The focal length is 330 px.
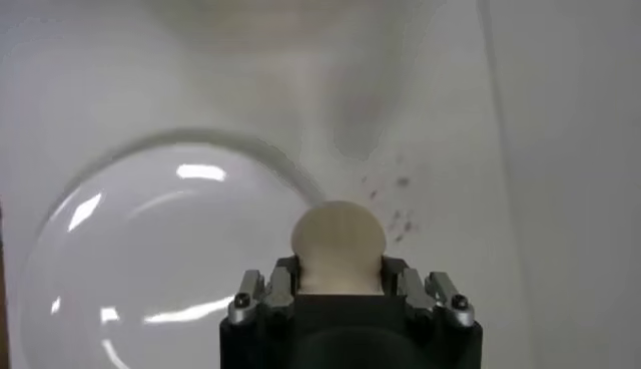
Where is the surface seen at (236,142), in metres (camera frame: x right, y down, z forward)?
(-0.097, -0.050, 0.368)

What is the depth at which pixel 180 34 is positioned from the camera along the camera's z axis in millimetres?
369

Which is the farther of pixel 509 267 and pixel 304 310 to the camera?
pixel 509 267

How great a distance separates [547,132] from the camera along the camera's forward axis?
1.376 feet

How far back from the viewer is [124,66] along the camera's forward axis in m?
0.358

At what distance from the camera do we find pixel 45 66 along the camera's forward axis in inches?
13.70

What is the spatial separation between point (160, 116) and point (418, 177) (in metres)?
0.300

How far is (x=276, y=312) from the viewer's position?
0.144 m

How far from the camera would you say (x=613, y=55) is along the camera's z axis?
380 mm

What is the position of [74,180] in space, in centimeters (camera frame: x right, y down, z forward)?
(-24.4, -0.7, 32.1)

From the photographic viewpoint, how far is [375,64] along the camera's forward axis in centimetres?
40.0

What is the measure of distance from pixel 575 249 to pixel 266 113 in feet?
1.360

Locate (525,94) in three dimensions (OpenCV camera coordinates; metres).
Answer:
(0.261, -0.121, 0.427)

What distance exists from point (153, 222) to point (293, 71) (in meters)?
0.225

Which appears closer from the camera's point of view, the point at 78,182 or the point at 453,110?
the point at 78,182

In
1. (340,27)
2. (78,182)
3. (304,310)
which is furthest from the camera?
(340,27)

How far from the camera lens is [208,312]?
0.350 m

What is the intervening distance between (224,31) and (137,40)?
94 millimetres

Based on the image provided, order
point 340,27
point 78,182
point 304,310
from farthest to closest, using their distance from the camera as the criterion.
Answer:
point 340,27
point 78,182
point 304,310

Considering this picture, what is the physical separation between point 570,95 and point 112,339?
0.588 meters

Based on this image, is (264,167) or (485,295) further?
(485,295)

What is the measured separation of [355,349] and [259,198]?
25.4 centimetres

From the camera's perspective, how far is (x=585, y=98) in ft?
1.314
